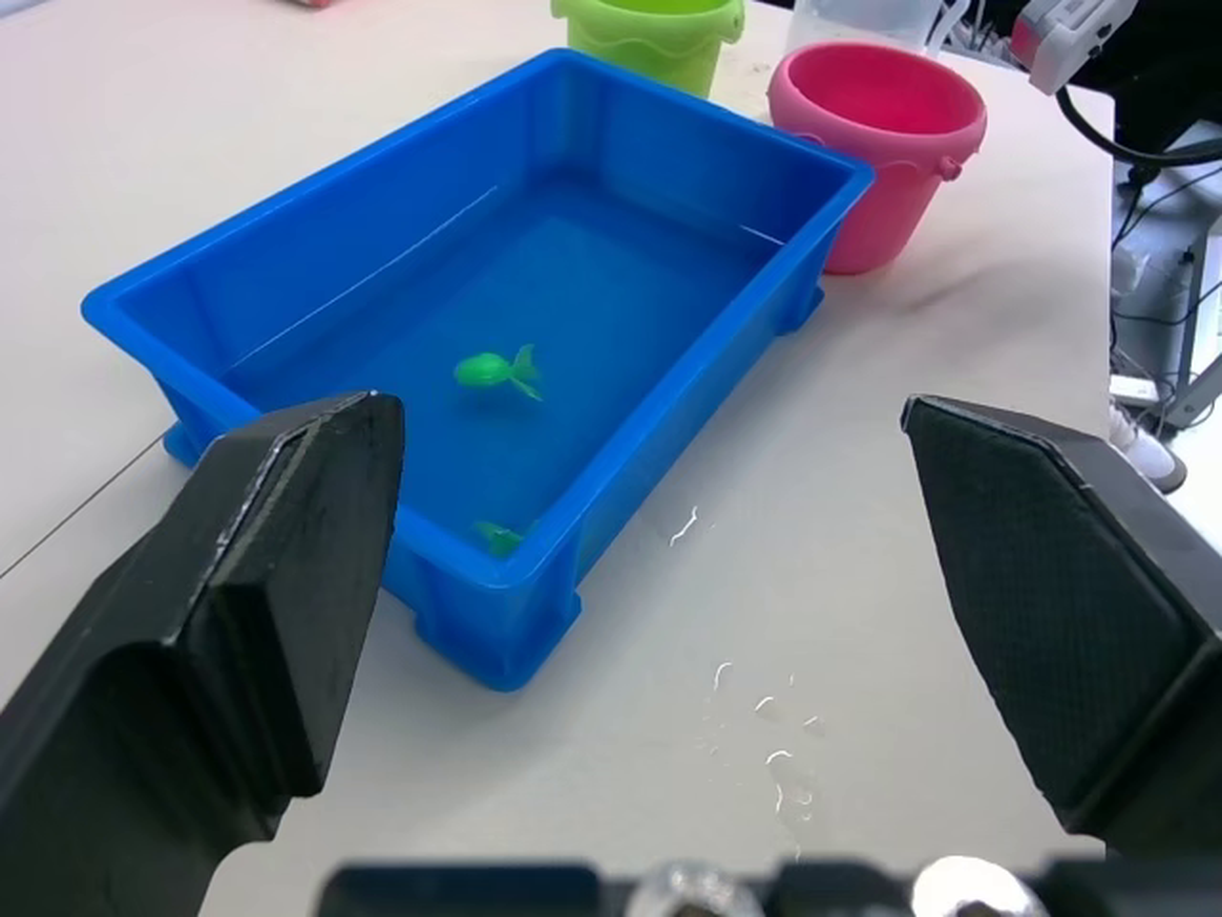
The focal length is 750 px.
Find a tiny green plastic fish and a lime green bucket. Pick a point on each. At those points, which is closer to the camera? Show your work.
Tiny green plastic fish: at (485, 371), depth ≈ 27.9 cm
Lime green bucket: at (663, 48), depth ≈ 37.9 cm
Compare the depths: 27.9 < 37.9
Closer: tiny green plastic fish
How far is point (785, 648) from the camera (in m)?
0.23
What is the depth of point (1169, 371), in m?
1.41
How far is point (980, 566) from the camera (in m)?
0.08
